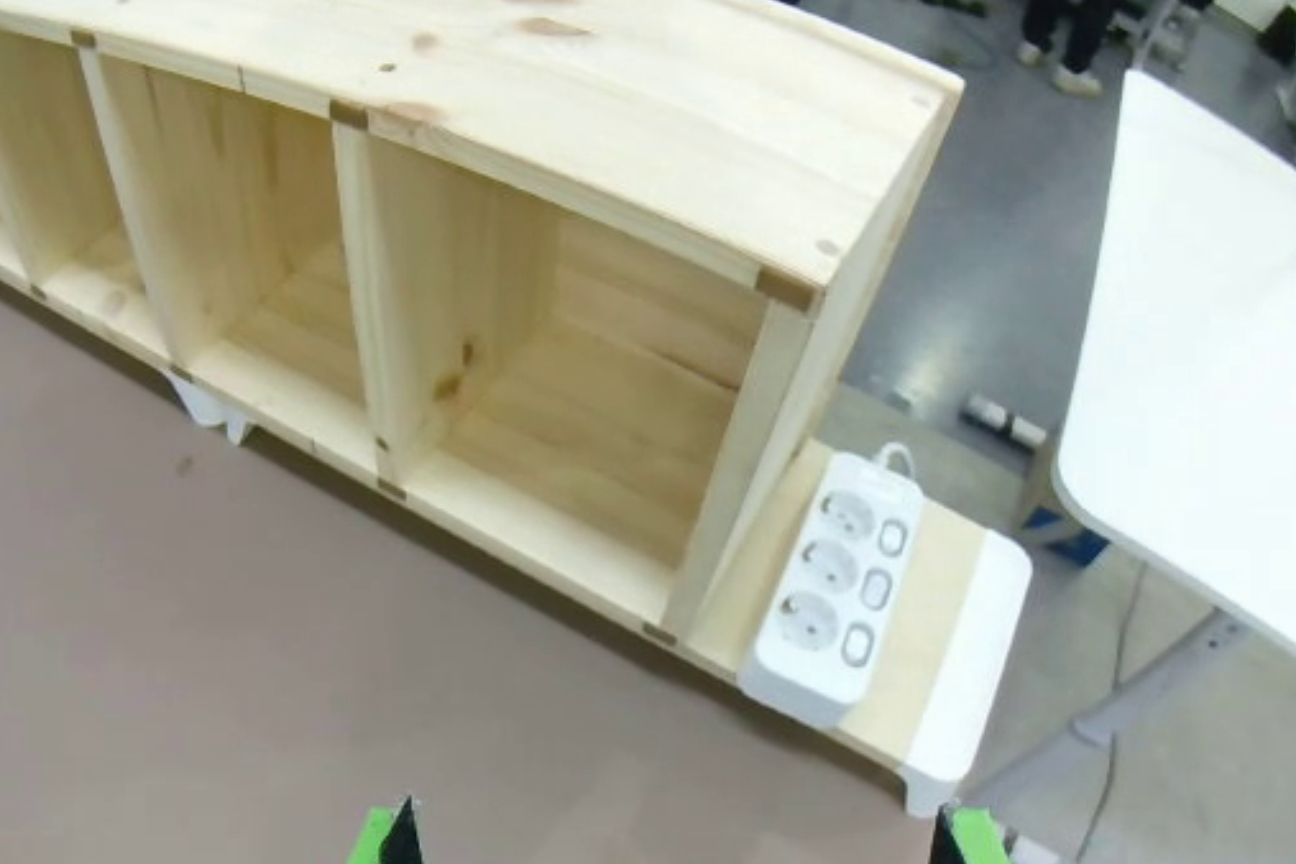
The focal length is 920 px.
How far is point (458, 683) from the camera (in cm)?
57.2
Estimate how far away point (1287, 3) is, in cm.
372.4
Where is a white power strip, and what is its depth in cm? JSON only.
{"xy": [816, 653], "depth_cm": 51.6}
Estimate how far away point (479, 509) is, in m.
0.559
